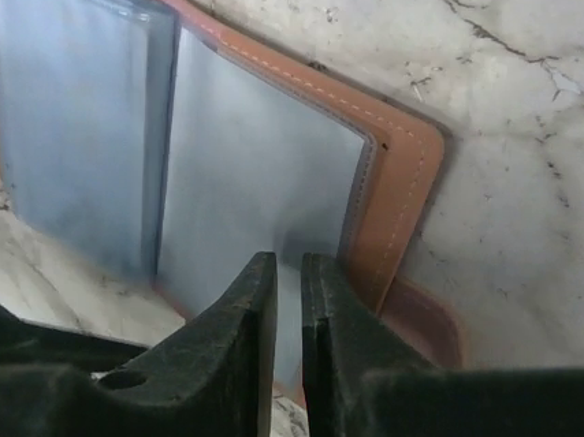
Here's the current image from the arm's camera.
> The point at 292,38 or the point at 104,190: which one is nearer the camera?
A) the point at 104,190
B) the point at 292,38
B
> The point at 564,241 or the point at 85,74: which one is nearer the camera?
A) the point at 564,241
B) the point at 85,74
A
> The point at 122,165 or the point at 327,108: which one is nearer the camera?
A) the point at 122,165
B) the point at 327,108
B
> At what distance from the camera does the point at 119,37 appear?
A) 0.152 m
B) 0.307 m
C) 0.618 m
A
> how far away is the point at 85,74 from the point at 292,38
A) 0.066 m
B) 0.117 m
A
> Q: distance between the point at 327,108 and the point at 564,241?
A) 0.188 m
B) 0.031 m
C) 0.103 m
D) 0.057 m
D
